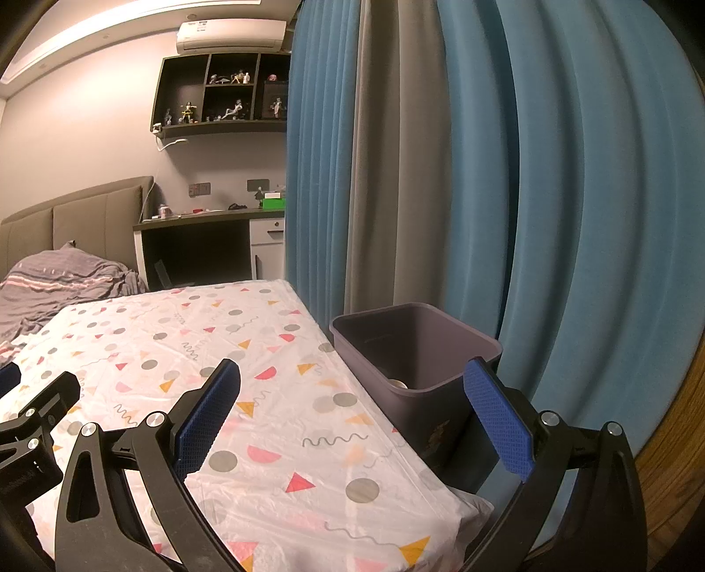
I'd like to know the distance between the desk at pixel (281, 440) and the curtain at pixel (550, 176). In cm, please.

They're about 45.9 cm apart.

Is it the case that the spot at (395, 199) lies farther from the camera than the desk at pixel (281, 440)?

Yes.

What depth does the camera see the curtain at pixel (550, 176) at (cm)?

Roughly 26.1 cm.

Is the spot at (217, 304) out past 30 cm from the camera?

Yes.

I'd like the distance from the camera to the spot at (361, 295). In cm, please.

Looks like 67.9 cm.

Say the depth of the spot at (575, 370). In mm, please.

About 240 mm.

